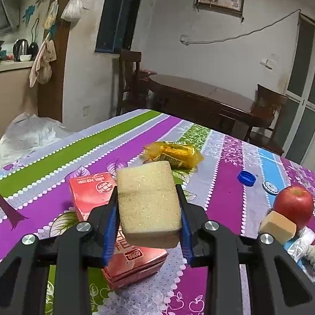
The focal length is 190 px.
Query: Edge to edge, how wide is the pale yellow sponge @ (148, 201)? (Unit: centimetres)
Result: 3.4
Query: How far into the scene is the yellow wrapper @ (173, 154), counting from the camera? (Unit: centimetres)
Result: 34.7
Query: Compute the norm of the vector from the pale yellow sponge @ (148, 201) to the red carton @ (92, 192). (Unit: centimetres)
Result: 12.2
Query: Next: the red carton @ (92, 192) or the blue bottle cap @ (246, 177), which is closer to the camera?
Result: red carton
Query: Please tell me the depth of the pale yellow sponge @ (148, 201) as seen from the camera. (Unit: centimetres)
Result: 10.2
